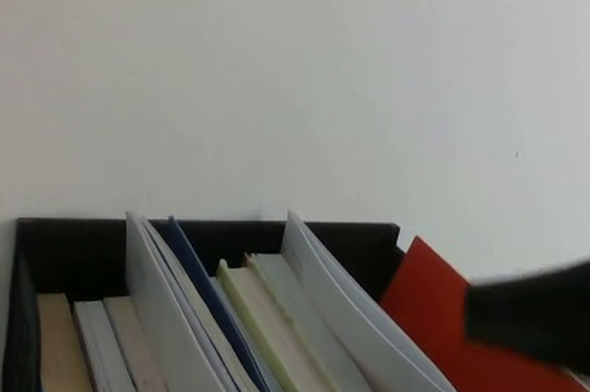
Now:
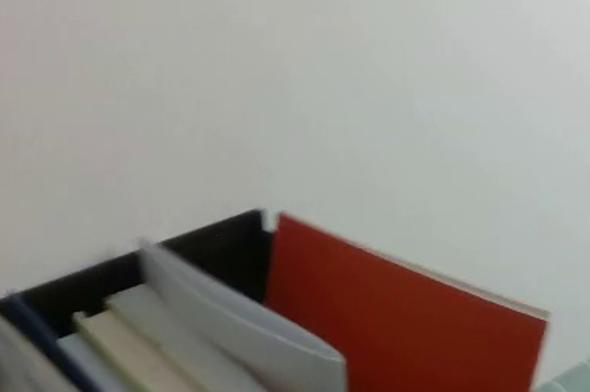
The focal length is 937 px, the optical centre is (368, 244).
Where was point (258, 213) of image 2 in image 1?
[394, 229]
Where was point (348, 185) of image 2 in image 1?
[483, 234]
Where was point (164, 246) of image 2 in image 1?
[309, 227]
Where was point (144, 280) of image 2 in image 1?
[282, 251]
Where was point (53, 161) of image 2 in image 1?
[254, 119]
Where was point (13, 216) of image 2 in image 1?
[201, 153]
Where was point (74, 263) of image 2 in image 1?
[232, 213]
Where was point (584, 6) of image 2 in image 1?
out of view
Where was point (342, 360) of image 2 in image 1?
out of view
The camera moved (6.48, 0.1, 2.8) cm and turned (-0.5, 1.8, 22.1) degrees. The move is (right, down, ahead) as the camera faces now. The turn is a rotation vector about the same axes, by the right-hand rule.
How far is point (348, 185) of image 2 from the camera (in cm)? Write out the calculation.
Match in image 1: (483, 234)
Lens distortion: small
With the camera's turn undone = (483, 234) rotated by (0.5, -1.8, -22.1) degrees = (440, 189)
Disparity in x = 440 - 348 = 92 px
Pixels from centre = 440 - 368 = 72 px
Depth = (focal length * move right - pixels from centre * move ahead) / disparity = (937 * 6.48 - 72 * 2.8) / 92 = (6071.76 - 201.6) / 92 = 5870.16 / 92 = 63.8 cm
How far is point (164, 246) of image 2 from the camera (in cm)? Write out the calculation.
Match in image 1: (309, 227)
Lens distortion: small
With the camera's turn undone = (309, 227) rotated by (0.5, -1.8, -22.1) degrees = (276, 248)
Disparity in x = 276 - 164 = 112 px
Pixels from centre = 276 - 368 = -92 px
Depth = (focal length * move right - pixels from centre * move ahead) / disparity = (937 * 6.48 - (-92) * 2.8) / 112 = (6071.76 - (-257.6)) / 112 = 6329.36 / 112 = 56.5 cm
